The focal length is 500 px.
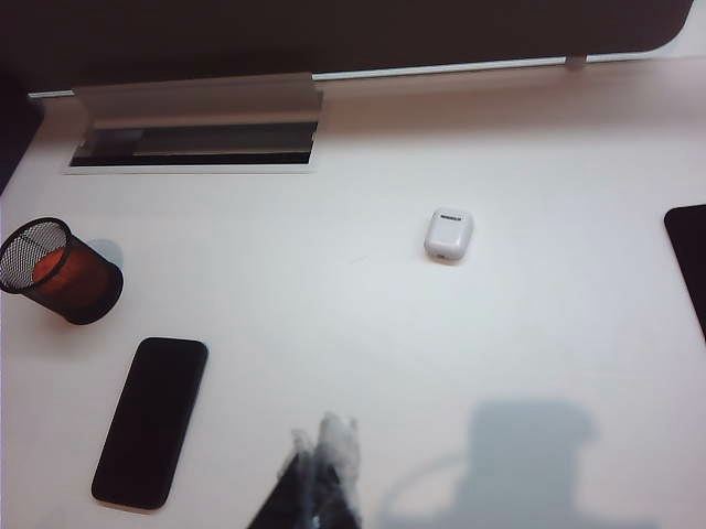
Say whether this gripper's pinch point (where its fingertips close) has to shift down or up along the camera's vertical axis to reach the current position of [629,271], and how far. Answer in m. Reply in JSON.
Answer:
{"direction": "up", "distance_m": 0.029}

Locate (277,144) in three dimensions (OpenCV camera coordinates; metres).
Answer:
(-0.108, -0.156, 0.662)

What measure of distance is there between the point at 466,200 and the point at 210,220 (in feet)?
1.025

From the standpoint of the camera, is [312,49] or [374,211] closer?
[374,211]

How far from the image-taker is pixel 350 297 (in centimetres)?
53.4

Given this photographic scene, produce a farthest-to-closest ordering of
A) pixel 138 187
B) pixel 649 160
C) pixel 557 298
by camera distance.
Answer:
pixel 138 187, pixel 649 160, pixel 557 298

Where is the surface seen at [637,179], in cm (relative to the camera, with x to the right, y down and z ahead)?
(29.0, -8.8, 52.6)

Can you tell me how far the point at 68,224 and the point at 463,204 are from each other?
1.704 feet

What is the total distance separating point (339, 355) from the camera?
506 millimetres

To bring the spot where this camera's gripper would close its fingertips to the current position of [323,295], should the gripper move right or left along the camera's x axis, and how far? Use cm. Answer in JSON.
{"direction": "left", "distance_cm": 3.0}

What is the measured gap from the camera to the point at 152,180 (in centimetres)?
68.1

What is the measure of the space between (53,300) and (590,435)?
550mm

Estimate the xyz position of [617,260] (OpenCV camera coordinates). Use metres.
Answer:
(0.251, -0.002, 0.490)

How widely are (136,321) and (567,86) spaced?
0.577 m

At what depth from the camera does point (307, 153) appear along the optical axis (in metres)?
0.643

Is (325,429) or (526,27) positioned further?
(526,27)

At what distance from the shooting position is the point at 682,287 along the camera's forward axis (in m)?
0.466

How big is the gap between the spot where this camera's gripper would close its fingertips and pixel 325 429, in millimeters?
397

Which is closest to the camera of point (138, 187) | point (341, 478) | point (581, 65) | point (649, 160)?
point (341, 478)

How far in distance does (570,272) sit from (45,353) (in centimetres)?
58.7

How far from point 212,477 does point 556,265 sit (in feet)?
1.285

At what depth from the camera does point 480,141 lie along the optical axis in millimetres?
592

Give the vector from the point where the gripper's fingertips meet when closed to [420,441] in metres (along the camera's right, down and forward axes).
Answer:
(0.064, 0.123, 0.355)

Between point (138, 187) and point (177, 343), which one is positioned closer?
point (177, 343)

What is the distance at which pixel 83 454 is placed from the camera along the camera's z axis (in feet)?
1.689

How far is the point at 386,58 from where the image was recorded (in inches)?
24.79

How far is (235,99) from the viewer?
68.3 centimetres
